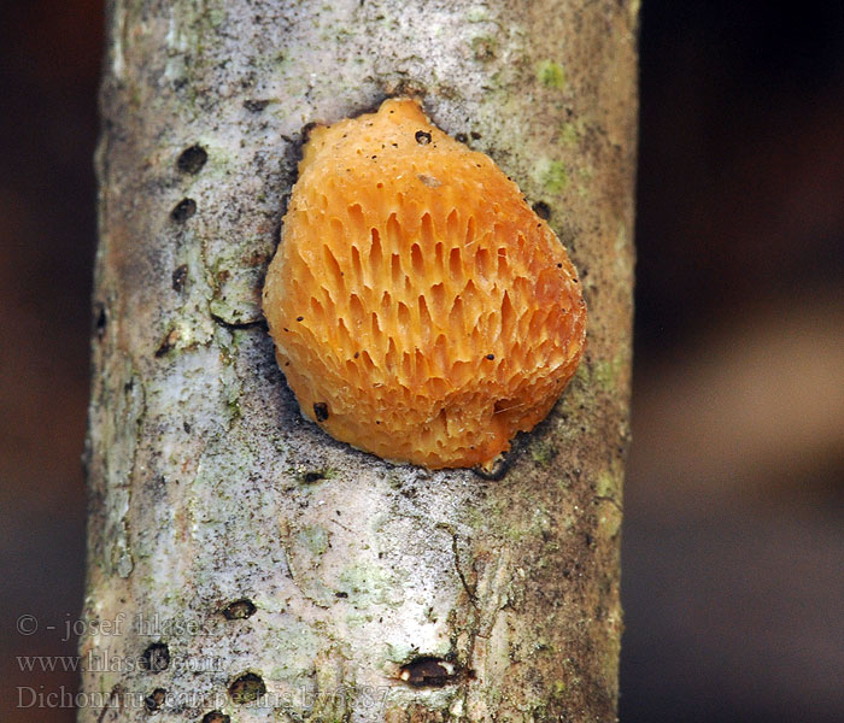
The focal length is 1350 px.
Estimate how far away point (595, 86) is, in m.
0.09
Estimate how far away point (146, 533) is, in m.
0.08
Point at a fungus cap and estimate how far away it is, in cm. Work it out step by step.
Location: (420, 294)
Endpoints: (344, 121), (492, 457)
Size in pixels = sqrt((492 - 344)^2 + (457 - 121)^2) = 367 px
True size: about 2.0 cm
Distance = focal length * true size / size in pixels = 1350 * 2.0 / 367 = 7.4 cm
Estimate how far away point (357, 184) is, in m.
0.07
